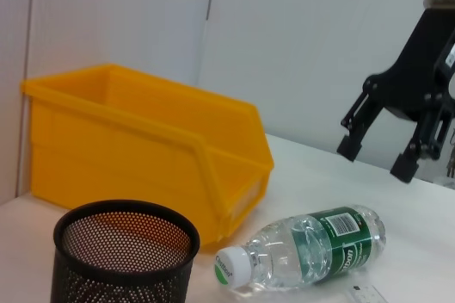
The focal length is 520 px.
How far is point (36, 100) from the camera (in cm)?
47.9
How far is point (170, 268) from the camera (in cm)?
28.1
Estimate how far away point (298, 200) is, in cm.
63.4
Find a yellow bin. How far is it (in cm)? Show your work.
Pixel: (119, 132)
Edges: (31, 121), (267, 182)
Apparent size = √((267 − 31)² + (182 − 121)²) = 244 px
True size ≈ 23.6 cm
Distance from the camera = focal length × true size / apparent size = 520 × 23.6 / 244 = 50.3 cm
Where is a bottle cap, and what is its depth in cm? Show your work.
Pixel: (232, 262)
Edges: (228, 247), (237, 286)
Apparent size = √((237 − 228)² + (286 − 247)²) = 40 px
True size ≈ 3.1 cm
Distance from the camera = focal length × true size / apparent size = 520 × 3.1 / 40 = 40.3 cm
